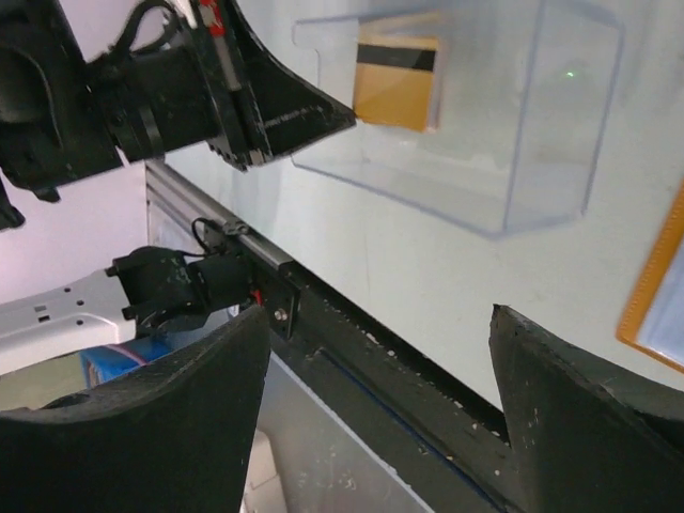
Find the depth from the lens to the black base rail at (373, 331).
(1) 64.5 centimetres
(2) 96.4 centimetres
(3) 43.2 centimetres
(3)
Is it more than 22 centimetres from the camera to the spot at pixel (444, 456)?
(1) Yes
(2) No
(1)
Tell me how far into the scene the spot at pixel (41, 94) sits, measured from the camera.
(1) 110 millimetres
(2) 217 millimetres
(2)
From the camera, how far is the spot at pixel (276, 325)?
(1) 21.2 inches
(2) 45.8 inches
(1)
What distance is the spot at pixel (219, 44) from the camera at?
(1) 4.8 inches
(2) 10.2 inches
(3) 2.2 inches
(2)
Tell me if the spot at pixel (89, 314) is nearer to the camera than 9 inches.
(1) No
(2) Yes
(1)
